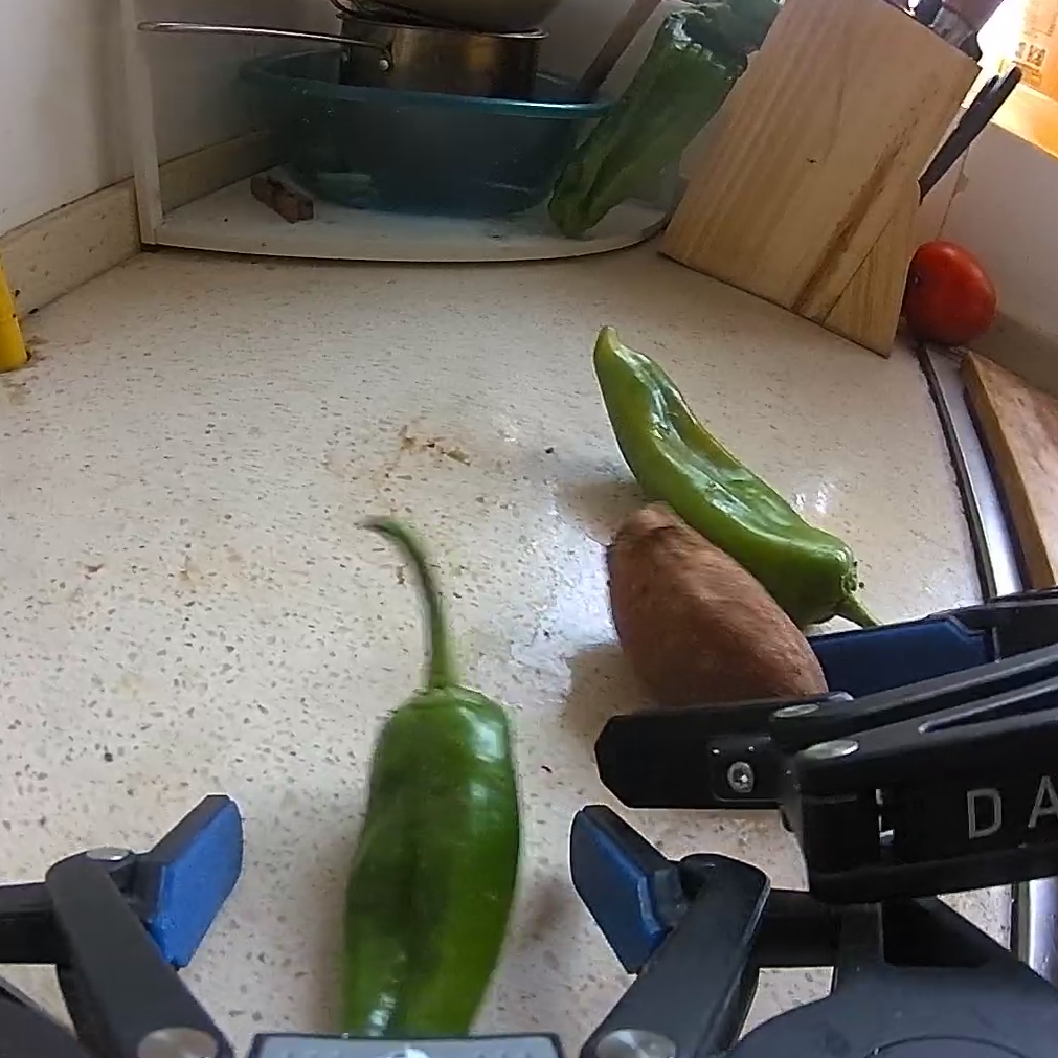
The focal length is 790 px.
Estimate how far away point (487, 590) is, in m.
0.220
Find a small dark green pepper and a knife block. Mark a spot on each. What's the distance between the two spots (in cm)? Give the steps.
Small dark green pepper: pixel (430, 890), depth: about 12.7 cm
Knife block: pixel (796, 209), depth: about 35.8 cm
Difference in the image plane: about 35.4 cm
Depth difference = 35.8 - 12.7 = 23.1 cm
Distance = sqrt(difference in the image plane^2 + depth difference^2) = sqrt(35.4^2 + 23.1^2) = 42.3 cm
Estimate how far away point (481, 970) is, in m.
0.126
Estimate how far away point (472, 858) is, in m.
0.129
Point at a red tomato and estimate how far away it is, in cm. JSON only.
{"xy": [948, 290], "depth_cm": 36.9}
